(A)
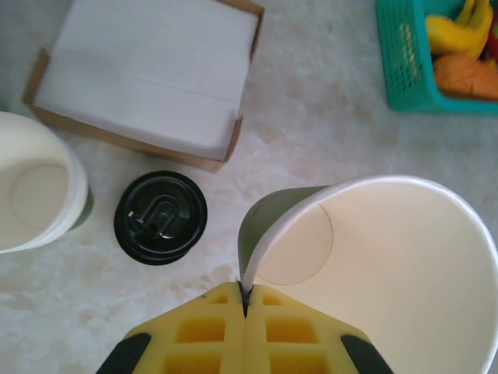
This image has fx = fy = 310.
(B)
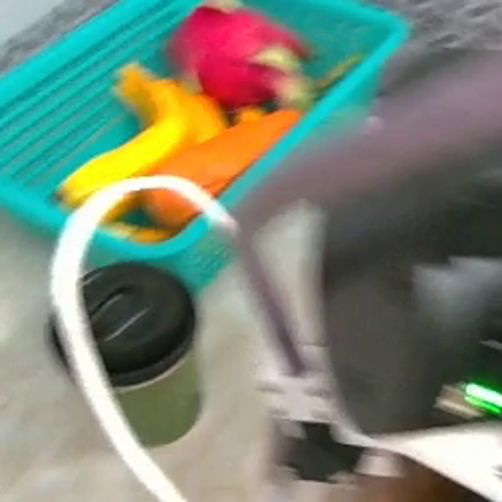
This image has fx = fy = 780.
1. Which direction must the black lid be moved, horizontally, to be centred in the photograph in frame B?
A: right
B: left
A
